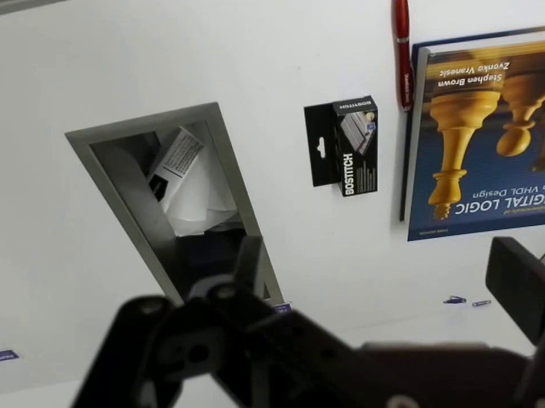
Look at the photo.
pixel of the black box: (357, 153)
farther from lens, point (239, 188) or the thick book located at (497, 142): point (239, 188)
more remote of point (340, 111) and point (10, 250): point (10, 250)
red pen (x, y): (403, 56)
